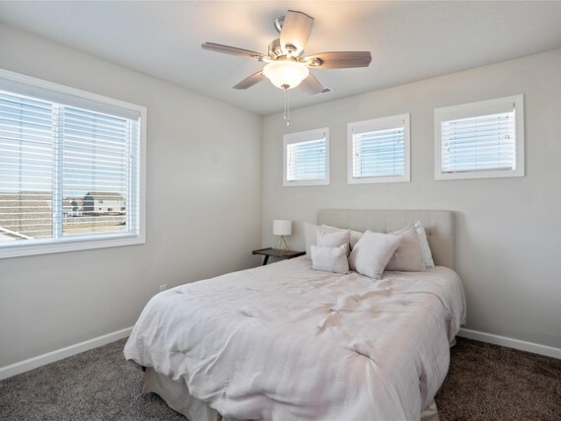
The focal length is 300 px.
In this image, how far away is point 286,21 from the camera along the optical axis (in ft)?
5.94

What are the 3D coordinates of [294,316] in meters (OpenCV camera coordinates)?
(0.08, 0.60, 1.73)

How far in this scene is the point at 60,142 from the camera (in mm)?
2730

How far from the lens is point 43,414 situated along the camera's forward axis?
79.0 inches

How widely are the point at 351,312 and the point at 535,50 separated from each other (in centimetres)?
284

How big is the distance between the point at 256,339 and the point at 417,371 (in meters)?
0.79

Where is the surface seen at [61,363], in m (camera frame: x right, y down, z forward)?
(-1.85, 1.29, 2.65)

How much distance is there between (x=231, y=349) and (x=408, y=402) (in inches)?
34.0

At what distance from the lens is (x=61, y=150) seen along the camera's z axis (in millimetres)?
2735

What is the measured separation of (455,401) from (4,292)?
3423 millimetres

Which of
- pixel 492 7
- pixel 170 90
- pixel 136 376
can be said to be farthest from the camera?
pixel 170 90

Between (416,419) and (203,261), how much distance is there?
3.02 meters

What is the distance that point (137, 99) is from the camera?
3.23 m

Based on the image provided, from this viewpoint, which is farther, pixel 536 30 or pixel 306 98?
pixel 306 98

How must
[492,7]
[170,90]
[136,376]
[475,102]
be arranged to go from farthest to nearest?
[170,90] > [475,102] > [136,376] > [492,7]

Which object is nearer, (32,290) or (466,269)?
(32,290)

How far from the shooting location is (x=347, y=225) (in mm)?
3690

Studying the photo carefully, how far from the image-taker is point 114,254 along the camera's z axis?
309 cm

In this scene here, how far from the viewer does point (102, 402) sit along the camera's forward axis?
2.11m

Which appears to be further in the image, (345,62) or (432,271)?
(432,271)

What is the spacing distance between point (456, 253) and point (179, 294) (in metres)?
2.70

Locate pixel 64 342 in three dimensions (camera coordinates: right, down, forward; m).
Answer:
(-1.90, 1.16, 2.76)

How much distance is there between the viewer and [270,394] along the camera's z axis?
4.57 feet
